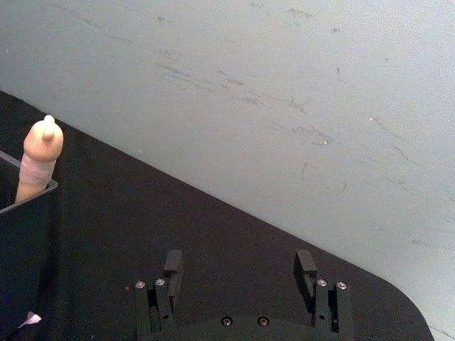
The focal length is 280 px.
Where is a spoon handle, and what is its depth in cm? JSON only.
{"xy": [39, 160], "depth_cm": 14.6}
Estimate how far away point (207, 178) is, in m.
0.461
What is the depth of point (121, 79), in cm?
44.1
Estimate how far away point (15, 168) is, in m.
0.168
